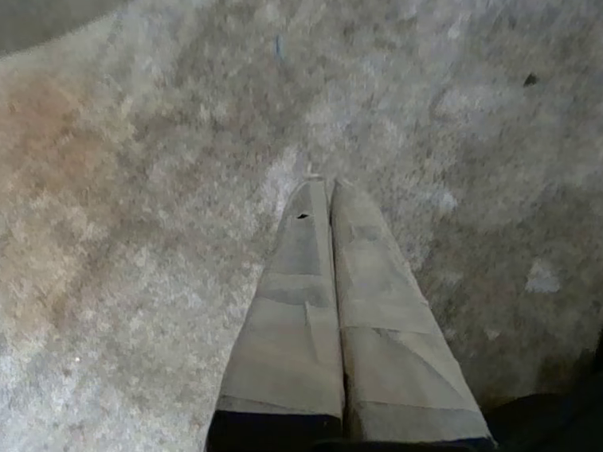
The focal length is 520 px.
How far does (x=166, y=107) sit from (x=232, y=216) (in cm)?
13.3

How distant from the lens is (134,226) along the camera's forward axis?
1.776 feet

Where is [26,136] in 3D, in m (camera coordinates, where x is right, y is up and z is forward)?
(-0.292, 0.095, 0.530)

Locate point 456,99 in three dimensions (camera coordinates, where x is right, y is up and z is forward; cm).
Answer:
(15.5, 12.7, 52.4)

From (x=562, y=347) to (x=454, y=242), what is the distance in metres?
0.165

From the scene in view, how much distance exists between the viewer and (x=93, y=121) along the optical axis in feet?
1.731

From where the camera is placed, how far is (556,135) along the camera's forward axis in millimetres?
529

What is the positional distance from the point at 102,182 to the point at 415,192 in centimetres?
32.9

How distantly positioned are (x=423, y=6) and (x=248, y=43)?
178 mm

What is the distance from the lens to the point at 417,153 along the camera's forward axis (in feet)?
1.743

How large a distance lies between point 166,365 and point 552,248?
43.0cm

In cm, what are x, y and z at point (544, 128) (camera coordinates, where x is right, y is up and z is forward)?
(24.4, 9.8, 52.8)

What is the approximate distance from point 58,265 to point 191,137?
0.666ft

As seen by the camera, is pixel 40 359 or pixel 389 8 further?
pixel 40 359

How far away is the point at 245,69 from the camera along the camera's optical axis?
52.1 centimetres

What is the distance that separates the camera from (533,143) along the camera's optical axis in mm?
530

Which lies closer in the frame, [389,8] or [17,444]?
[389,8]

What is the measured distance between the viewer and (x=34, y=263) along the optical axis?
547mm

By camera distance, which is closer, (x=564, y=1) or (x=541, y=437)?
(x=541, y=437)

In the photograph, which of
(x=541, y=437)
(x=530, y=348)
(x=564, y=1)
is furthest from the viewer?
(x=530, y=348)

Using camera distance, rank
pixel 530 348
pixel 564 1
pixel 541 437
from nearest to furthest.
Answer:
pixel 541 437
pixel 564 1
pixel 530 348

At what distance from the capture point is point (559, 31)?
515mm

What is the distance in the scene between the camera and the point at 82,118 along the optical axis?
0.527 meters
